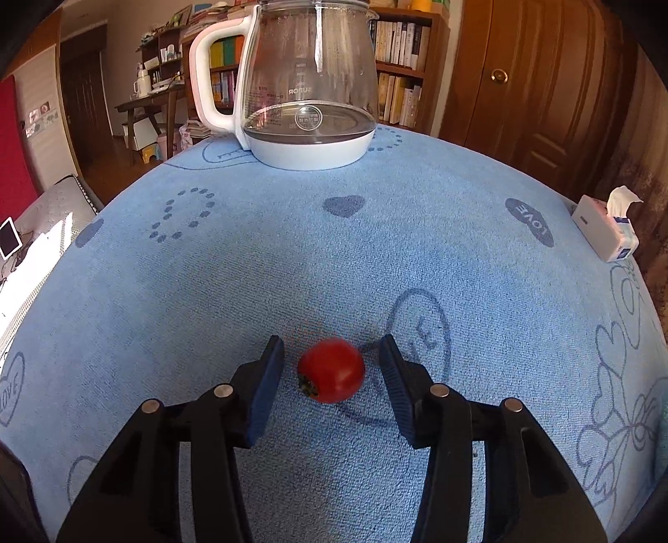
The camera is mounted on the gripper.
straight-line distance the surface at [501, 180] to the surface at [201, 248] - 352 mm
straight-line distance the surface at [316, 419] to the surface at [267, 72] - 275 mm
straight-line distance the surface at [265, 332] to the surface at [394, 114] - 1073 mm
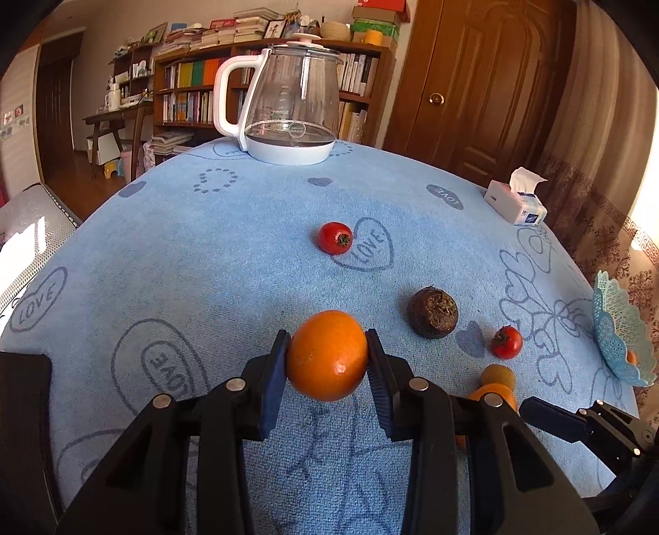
straight-line distance the surface at [276, 226] to the surface at [369, 402] - 170 mm
straight-line distance the surface at [487, 104] to the surface at [375, 122] - 609 mm
straight-line distance the surface at [537, 256] to the surface at [504, 351] - 258 mm
